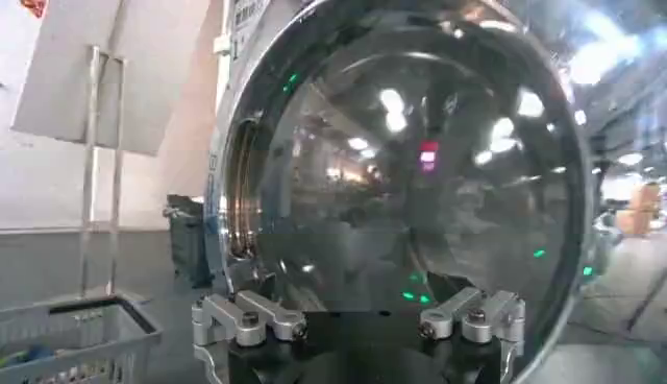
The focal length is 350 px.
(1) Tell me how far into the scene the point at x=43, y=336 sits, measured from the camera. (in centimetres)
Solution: About 83 centimeters
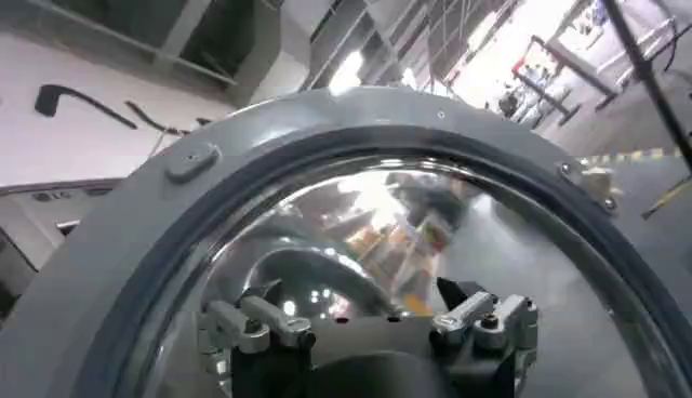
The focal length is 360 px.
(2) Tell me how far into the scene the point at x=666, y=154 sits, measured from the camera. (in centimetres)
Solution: About 159 centimeters
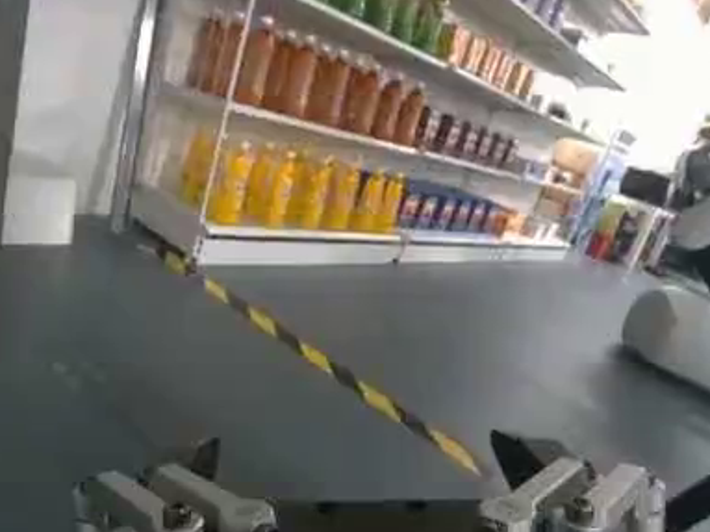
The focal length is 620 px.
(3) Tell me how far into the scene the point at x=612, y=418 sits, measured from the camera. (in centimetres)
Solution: About 154 centimeters
